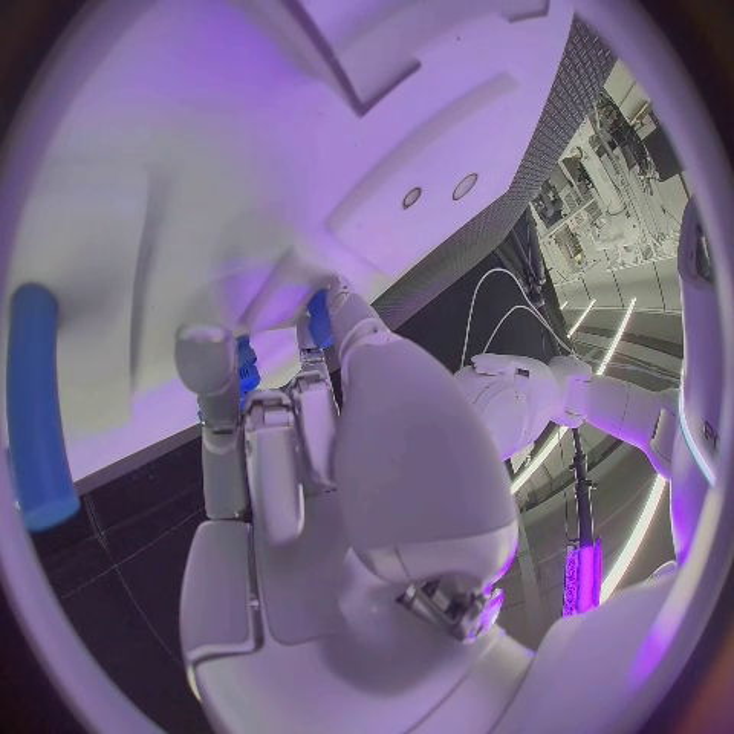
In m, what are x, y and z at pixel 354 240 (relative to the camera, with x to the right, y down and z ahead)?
(-0.003, -0.054, 0.103)

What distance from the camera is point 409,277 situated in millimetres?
262

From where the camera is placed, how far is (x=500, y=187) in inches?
5.61

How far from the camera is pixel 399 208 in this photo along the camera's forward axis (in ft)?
0.324

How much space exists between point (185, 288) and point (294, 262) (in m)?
0.052

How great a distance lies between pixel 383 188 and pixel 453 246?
222mm

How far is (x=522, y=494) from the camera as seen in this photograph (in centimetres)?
246.2

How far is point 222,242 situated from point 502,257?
747mm

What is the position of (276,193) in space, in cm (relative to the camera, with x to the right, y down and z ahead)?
(-3.0, -4.9, 6.0)

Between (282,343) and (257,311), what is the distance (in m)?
0.078

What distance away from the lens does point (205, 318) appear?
87mm

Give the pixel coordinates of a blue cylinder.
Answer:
(37, 404)

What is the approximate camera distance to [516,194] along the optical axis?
19.7 cm

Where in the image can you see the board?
(231,153)

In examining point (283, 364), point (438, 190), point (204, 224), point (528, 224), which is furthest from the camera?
point (528, 224)

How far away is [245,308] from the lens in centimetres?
10.4

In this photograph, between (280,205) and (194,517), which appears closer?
(280,205)

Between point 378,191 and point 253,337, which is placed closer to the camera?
point 378,191

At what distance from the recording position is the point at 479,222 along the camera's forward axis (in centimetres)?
22.2
